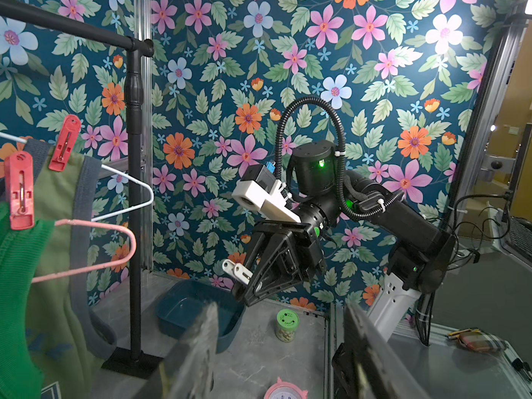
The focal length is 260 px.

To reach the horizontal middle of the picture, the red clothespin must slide right.
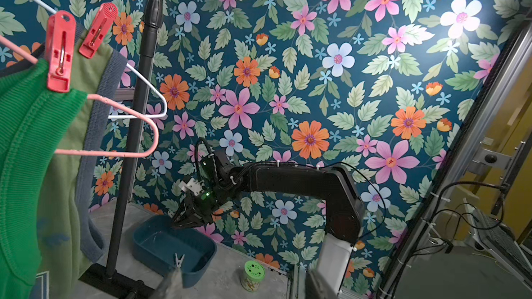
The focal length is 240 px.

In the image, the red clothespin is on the left.
